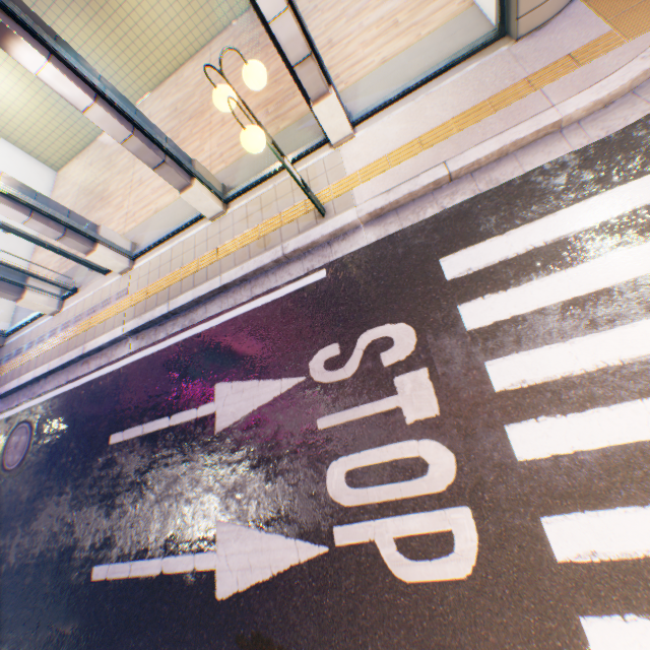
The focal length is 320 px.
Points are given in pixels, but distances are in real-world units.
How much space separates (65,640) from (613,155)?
10.3 meters

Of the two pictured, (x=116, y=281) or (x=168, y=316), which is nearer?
(x=168, y=316)

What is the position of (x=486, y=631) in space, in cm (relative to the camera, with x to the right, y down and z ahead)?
(146, 276, 293)

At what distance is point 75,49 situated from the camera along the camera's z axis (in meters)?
9.71

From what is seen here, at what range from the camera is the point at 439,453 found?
141 inches

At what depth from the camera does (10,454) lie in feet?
25.8

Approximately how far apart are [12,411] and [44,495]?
3.29 meters

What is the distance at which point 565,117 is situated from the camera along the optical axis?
399 centimetres

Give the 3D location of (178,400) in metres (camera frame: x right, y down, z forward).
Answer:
(-2.61, 1.34, 5.77)

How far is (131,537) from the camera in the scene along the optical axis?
5.22m

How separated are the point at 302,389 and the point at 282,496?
140cm

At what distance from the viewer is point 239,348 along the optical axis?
18.1ft

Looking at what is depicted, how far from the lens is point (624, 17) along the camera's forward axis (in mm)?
4031

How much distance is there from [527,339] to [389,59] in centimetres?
559

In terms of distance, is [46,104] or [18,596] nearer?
[18,596]

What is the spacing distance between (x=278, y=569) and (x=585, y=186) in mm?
5850

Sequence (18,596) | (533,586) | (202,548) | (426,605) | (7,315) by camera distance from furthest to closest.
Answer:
(7,315) > (18,596) > (202,548) > (426,605) > (533,586)

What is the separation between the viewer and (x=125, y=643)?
15.2 feet

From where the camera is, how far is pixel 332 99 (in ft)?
16.4

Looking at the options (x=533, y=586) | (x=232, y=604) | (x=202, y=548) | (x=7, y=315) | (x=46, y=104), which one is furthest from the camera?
(x=46, y=104)

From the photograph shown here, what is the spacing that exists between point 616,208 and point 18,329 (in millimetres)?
13619

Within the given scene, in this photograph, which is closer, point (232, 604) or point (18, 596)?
point (232, 604)

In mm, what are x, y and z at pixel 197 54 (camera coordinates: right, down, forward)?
(-4029, -8556, 10273)
